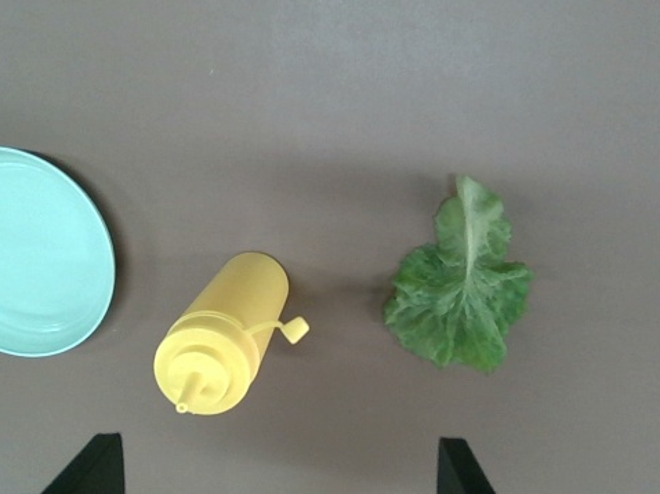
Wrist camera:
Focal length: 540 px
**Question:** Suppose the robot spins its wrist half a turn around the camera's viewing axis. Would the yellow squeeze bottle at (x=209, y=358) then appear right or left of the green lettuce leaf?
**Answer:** right

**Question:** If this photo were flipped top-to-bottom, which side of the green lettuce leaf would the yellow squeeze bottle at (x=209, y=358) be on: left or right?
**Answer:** left

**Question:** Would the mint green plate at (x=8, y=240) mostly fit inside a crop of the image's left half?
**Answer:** yes

